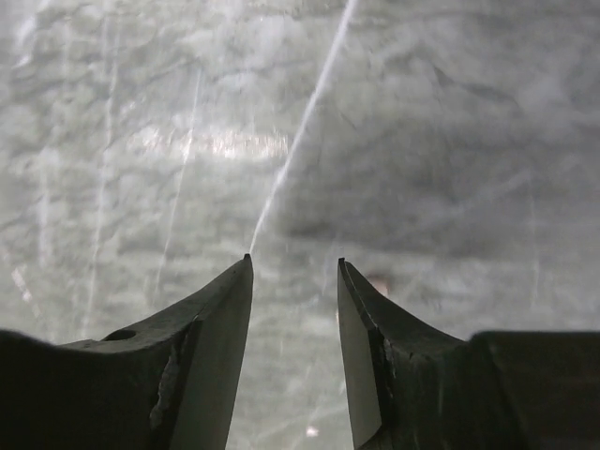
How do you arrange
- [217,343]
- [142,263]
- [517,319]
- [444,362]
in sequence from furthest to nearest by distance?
[142,263], [517,319], [217,343], [444,362]

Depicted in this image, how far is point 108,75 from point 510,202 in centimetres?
16.3

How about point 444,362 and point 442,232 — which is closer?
point 444,362

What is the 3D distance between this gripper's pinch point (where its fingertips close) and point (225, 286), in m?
0.04

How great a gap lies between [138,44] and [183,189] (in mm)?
59

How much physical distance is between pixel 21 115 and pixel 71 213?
48 mm

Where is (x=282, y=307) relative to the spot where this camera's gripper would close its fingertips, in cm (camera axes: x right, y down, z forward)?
(-0.7, 2.5, 4.1)

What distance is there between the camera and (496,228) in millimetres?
148

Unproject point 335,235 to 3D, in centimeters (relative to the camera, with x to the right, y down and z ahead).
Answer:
(1.2, 0.6, 16.2)

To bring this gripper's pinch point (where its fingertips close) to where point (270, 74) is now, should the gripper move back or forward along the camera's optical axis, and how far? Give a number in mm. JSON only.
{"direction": "back", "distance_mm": 18}

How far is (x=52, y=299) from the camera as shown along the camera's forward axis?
0.22m

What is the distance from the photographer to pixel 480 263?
0.519 feet

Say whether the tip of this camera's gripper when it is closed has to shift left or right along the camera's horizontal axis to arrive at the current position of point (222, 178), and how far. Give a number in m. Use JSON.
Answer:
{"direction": "left", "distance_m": 0.030}

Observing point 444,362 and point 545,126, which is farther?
point 545,126

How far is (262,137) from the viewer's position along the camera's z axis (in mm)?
144

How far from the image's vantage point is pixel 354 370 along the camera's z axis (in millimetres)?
95

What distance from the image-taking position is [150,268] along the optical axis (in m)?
0.19

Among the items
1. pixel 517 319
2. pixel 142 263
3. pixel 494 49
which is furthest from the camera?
pixel 142 263

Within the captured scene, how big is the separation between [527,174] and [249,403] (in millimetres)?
209

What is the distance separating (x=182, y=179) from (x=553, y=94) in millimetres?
143

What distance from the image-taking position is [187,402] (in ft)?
0.24

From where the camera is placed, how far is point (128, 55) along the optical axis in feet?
0.45

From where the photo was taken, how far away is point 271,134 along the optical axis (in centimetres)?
14.3

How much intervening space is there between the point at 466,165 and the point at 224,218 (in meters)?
0.10

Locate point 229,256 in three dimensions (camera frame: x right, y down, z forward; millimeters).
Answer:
(-38, 16, 178)

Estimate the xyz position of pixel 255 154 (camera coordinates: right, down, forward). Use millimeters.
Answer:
(-21, -28, 148)

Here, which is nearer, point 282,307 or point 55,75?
point 55,75
